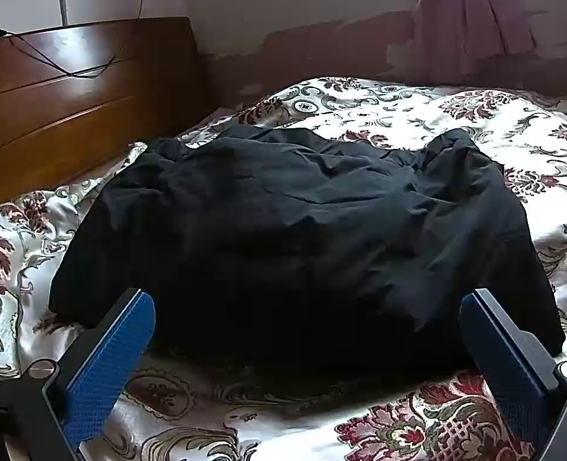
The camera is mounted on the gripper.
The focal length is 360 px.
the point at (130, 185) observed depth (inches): 18.2
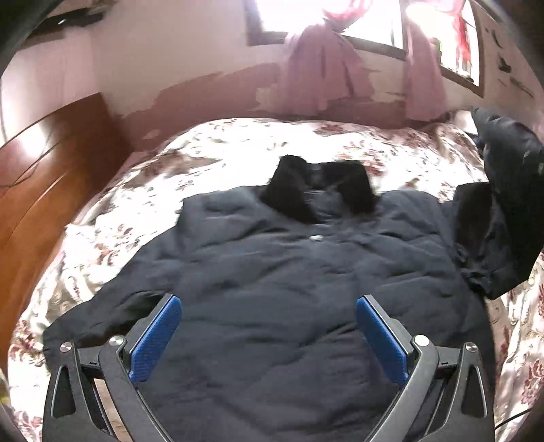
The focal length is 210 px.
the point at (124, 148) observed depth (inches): 42.6
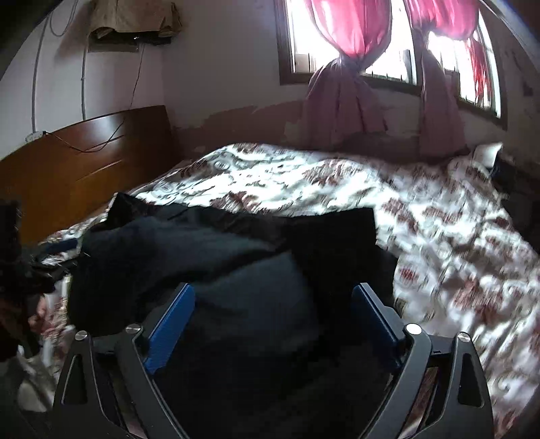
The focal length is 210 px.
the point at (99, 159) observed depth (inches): 33.6
